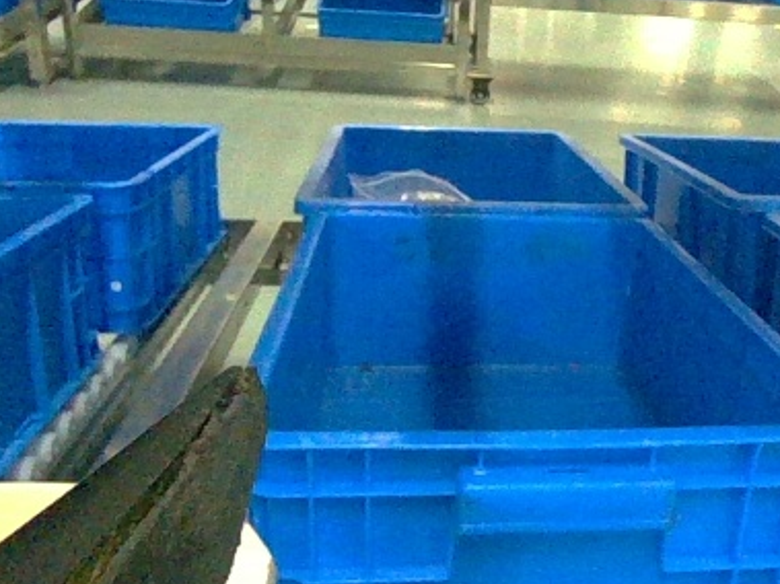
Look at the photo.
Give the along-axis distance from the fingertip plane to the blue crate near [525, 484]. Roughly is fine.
Approx. 20 cm.
